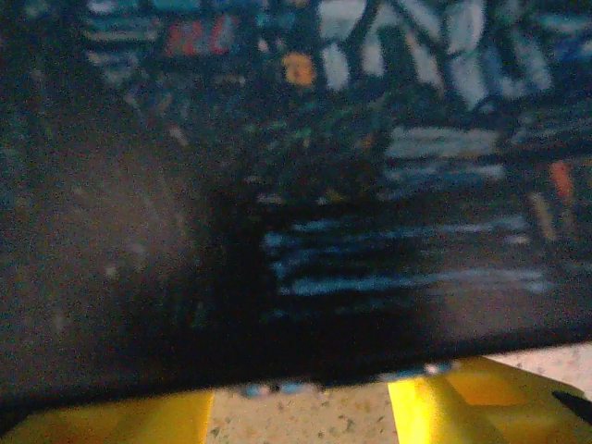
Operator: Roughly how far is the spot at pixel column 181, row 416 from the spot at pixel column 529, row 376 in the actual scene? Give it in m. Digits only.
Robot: 0.067
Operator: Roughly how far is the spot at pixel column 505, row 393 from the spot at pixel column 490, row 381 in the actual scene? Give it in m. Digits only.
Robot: 0.003
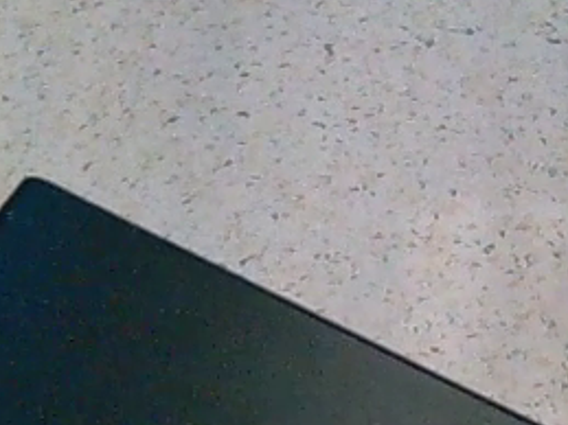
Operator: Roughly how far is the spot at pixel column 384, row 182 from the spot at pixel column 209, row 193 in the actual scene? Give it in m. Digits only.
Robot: 0.074
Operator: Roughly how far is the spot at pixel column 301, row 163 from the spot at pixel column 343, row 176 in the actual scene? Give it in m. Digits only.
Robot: 0.020
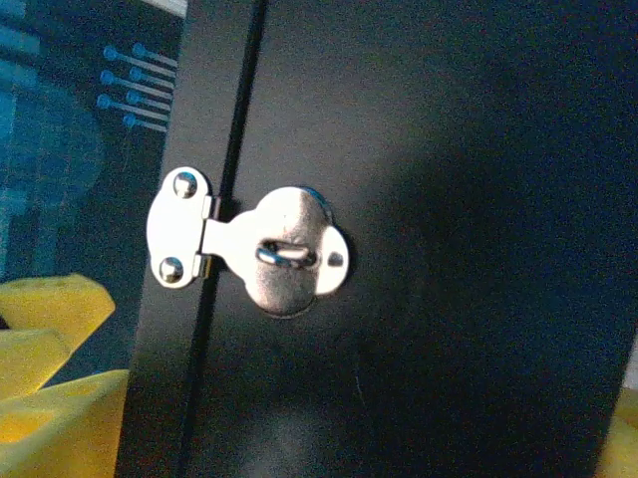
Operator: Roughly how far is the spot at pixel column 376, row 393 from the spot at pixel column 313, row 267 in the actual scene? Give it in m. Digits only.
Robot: 0.027
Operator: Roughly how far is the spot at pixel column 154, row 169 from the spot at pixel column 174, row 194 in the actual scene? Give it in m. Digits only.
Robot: 0.639
